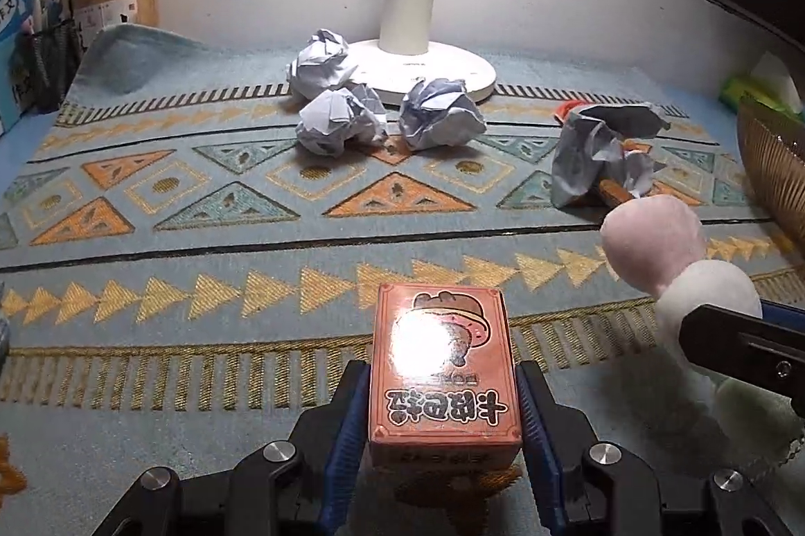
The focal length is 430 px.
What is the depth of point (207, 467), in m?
0.121
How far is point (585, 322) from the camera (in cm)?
19.2
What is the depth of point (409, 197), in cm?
24.2
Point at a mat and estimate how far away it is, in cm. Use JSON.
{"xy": [167, 242], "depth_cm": 19.2}
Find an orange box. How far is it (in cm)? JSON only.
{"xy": [444, 367], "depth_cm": 11.3}
